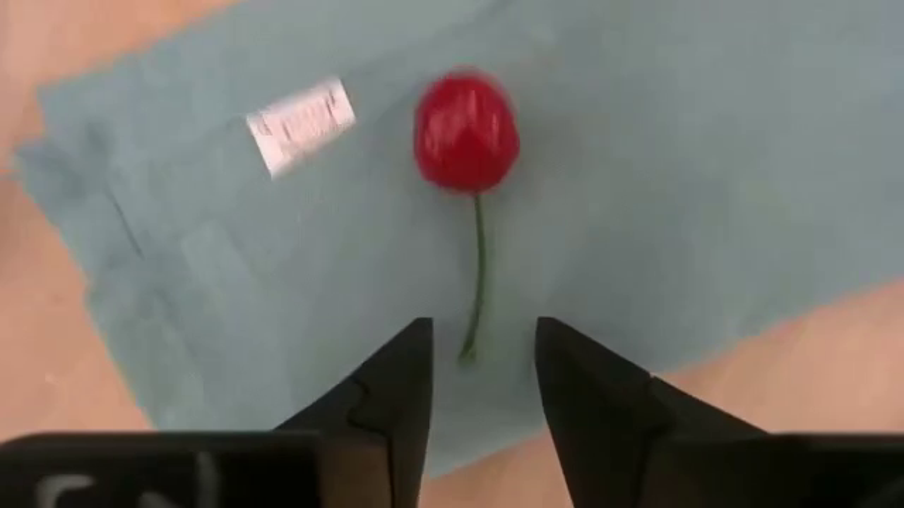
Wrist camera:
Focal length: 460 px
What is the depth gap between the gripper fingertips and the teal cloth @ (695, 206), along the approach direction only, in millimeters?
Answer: about 8 mm
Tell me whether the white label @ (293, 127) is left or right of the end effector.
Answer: left
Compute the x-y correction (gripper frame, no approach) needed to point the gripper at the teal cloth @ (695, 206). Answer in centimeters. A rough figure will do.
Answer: right by 5 cm; up by 3 cm
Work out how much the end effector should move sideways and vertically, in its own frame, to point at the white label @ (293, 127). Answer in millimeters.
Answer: left by 48 mm; up by 46 mm
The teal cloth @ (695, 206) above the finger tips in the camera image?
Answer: yes
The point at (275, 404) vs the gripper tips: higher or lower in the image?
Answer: lower
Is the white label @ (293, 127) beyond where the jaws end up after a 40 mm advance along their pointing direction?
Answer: no
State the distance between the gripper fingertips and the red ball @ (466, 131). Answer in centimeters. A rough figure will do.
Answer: about 5 cm
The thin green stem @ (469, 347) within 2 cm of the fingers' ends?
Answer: yes
